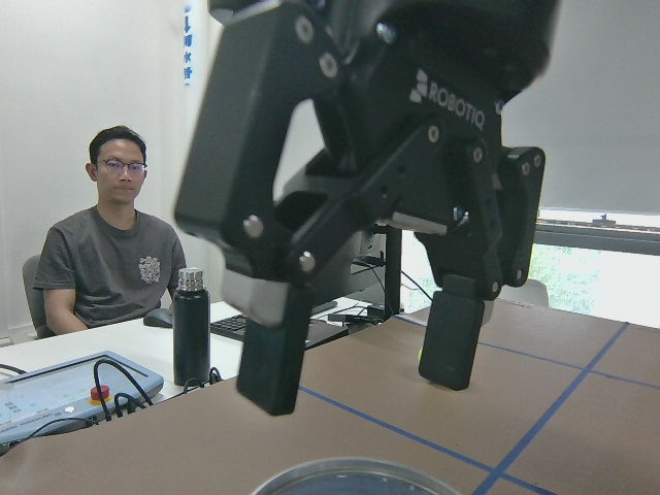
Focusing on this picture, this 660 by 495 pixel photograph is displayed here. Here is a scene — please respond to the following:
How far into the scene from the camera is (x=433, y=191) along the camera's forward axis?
0.156 metres

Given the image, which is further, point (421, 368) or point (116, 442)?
point (116, 442)

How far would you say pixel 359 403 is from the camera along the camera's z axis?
66.8 cm

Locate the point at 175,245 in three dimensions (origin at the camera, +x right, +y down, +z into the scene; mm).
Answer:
(-580, -13, 1803)

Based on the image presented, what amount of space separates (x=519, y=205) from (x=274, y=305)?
119mm

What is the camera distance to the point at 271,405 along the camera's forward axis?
133 mm

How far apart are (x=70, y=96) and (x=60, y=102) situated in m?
0.057

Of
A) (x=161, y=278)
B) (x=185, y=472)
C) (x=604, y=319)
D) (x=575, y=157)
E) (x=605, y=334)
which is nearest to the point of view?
(x=185, y=472)

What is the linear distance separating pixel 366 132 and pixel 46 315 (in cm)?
165.6

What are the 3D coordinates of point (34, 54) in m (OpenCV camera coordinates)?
(-1.320, -0.873, 2.126)

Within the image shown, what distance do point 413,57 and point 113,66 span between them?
8.690 ft

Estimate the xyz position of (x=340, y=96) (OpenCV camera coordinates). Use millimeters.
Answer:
(3, -40, 125)

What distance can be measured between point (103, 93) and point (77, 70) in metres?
0.147

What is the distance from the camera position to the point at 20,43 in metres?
2.081

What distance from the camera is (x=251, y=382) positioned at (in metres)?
0.137

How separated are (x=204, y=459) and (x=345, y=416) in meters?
0.191

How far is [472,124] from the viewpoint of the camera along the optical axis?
0.158 metres

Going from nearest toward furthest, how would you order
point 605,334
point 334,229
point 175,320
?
point 334,229, point 175,320, point 605,334

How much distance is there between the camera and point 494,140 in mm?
169

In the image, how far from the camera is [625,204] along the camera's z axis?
2.064 meters

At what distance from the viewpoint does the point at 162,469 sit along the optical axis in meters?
0.504

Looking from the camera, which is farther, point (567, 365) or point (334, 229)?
point (567, 365)
